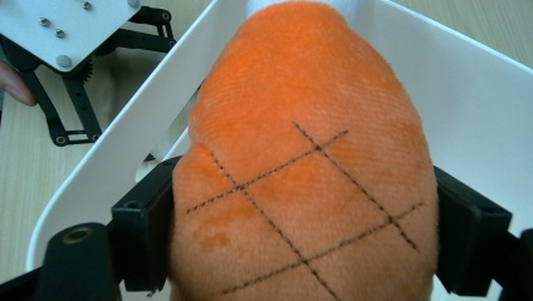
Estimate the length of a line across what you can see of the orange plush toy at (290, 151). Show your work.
Actual size ≈ 5.8 cm
Edge pixels: (189, 151), (428, 151)
Size in the image = 428 - 189 = 239 px
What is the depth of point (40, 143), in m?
0.25
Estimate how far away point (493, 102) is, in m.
0.15
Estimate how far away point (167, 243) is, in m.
0.07
